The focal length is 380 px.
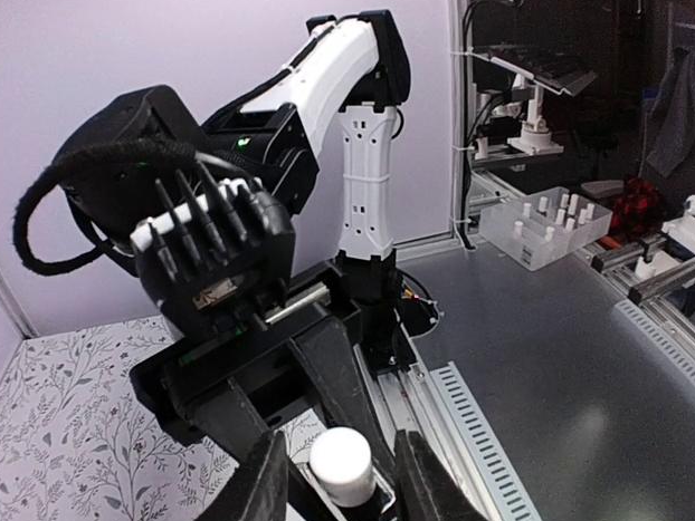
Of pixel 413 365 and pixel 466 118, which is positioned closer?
pixel 413 365

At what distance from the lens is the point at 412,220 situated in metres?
0.765

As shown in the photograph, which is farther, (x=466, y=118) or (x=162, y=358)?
(x=466, y=118)

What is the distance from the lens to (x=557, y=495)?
0.326 meters

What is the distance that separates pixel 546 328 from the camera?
0.544m

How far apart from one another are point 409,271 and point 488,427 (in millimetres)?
353

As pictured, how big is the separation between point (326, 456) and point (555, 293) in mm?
642

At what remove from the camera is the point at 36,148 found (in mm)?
505

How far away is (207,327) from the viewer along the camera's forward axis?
0.100 m

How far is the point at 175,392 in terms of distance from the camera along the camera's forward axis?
12.1 cm

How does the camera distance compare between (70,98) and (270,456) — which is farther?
(70,98)

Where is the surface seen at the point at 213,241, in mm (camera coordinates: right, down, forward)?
(-26, -4, 71)

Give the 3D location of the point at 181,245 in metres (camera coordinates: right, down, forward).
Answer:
(-0.032, -0.003, 0.070)

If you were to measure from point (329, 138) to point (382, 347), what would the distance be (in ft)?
1.184

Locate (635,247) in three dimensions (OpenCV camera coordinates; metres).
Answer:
(0.617, -0.026, 0.658)

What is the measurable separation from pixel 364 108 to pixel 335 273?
0.309 meters

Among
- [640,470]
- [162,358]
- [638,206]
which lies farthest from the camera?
[638,206]

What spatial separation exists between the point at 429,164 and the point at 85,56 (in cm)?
65.6

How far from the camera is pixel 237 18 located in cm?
50.0

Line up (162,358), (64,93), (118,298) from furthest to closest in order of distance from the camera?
(118,298)
(64,93)
(162,358)

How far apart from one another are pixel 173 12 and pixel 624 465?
890 millimetres

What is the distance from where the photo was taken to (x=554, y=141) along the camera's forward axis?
3.847 ft

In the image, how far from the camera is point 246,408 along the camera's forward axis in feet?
0.396
